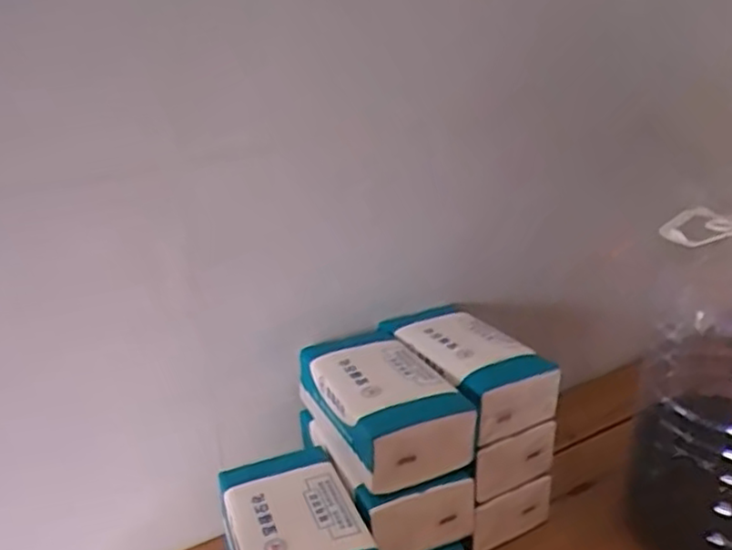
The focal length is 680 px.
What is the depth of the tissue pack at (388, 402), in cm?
57.8
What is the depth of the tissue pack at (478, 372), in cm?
62.6
